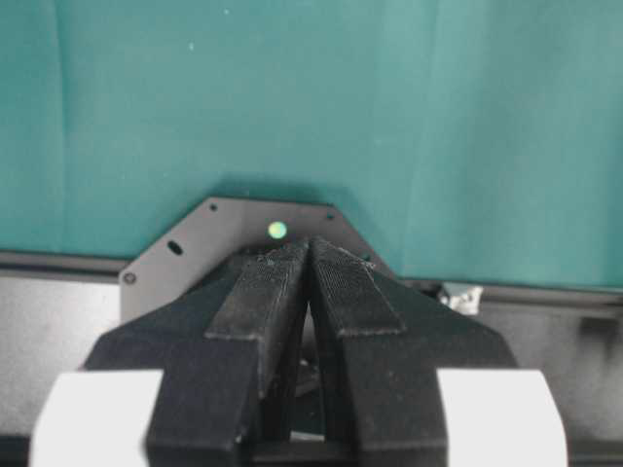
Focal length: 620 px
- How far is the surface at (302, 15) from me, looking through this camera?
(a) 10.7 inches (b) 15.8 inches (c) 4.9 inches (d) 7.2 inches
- b
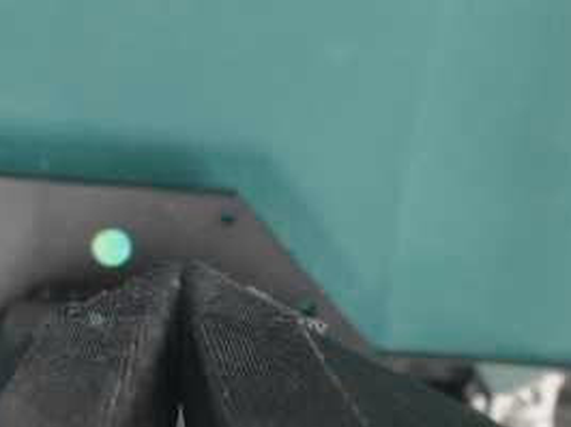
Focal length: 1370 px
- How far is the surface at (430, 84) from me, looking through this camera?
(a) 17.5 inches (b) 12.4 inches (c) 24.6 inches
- a
